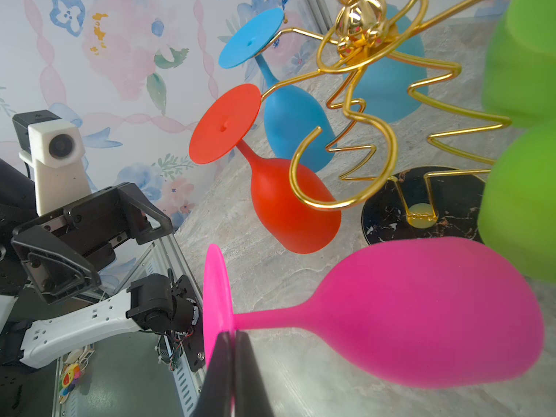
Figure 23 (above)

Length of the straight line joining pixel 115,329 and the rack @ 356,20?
~50.3 centimetres
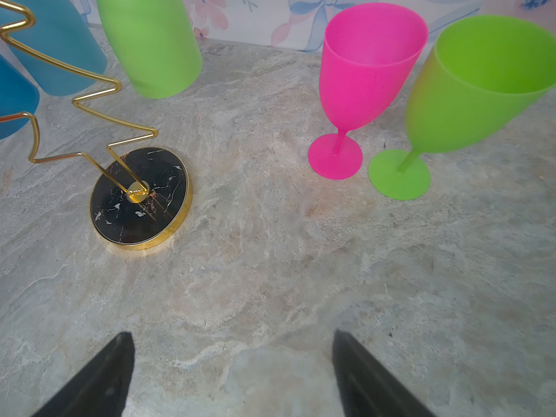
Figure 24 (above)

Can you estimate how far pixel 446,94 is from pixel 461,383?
~25.5 centimetres
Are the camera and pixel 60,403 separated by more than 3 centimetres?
yes
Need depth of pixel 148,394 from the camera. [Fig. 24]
~25.7 centimetres
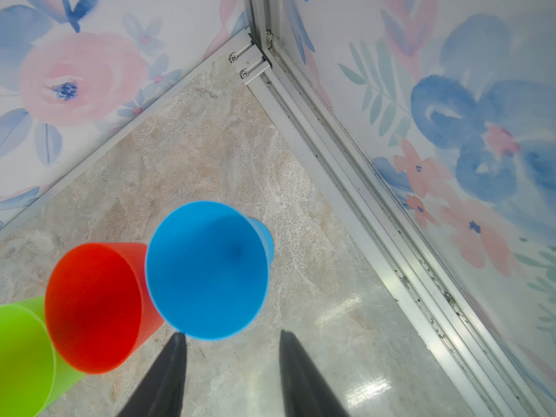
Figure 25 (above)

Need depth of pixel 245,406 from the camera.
~30.7 centimetres
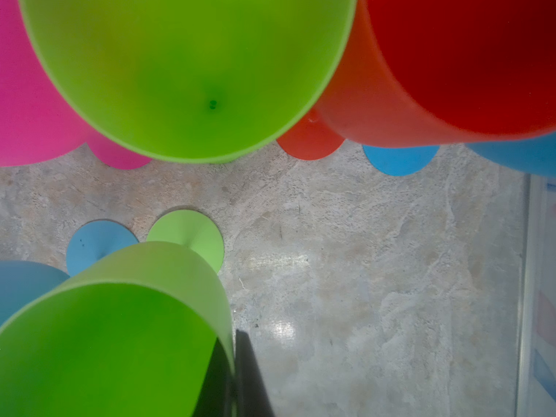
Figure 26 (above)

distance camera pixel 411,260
~27.2 centimetres
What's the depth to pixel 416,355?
~28.8 centimetres
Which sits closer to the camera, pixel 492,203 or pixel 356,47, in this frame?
pixel 356,47
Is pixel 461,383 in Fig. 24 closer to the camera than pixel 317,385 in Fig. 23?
yes
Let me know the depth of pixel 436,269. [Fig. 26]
~27.9 centimetres
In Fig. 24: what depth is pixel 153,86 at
~22.3 centimetres
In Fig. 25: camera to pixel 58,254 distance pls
~32.2 centimetres
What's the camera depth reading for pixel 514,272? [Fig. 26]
~29.5 centimetres
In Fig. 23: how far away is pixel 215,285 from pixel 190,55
~62.1 centimetres
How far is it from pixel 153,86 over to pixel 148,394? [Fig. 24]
~31.2 centimetres
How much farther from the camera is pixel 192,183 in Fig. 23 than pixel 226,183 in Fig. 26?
49.4 centimetres
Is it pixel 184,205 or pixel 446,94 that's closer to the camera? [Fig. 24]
pixel 446,94
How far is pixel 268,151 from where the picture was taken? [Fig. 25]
~32.5 centimetres
